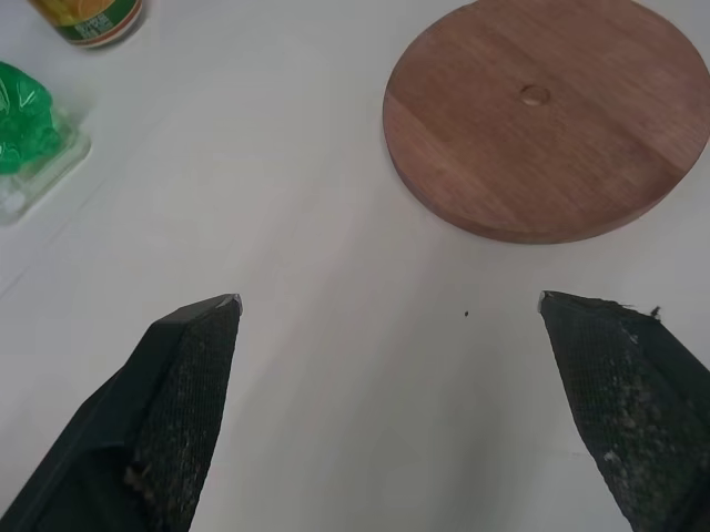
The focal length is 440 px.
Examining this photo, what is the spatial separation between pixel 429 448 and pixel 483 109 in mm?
149

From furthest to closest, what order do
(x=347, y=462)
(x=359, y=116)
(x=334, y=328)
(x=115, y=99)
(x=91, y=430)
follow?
(x=115, y=99), (x=359, y=116), (x=334, y=328), (x=347, y=462), (x=91, y=430)

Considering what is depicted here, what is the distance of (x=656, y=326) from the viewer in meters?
0.072

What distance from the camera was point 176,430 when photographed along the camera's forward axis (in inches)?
2.66

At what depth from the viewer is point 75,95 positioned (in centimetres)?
28.1

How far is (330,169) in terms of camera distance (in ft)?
0.701

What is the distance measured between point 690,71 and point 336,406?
0.212m

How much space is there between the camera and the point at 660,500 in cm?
6.3

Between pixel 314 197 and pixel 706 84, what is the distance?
17.9cm

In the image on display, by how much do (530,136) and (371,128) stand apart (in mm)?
76

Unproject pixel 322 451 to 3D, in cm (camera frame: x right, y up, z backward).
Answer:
(-1.2, -6.7, -15.9)

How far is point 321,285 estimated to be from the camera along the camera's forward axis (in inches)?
7.50

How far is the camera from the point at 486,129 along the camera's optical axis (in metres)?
0.196

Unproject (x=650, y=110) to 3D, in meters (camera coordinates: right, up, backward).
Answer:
(0.128, 0.069, -0.187)

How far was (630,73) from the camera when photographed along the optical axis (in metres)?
0.197

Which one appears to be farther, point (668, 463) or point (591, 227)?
point (591, 227)

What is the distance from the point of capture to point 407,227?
19.3 cm

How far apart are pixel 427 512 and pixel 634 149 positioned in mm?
164

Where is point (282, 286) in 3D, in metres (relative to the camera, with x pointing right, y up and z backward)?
(-0.032, -0.008, -0.194)

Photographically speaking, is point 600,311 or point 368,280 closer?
point 600,311

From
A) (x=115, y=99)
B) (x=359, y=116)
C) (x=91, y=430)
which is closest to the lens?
(x=91, y=430)

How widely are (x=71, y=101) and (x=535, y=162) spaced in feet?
0.930

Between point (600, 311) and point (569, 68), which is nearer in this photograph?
point (600, 311)
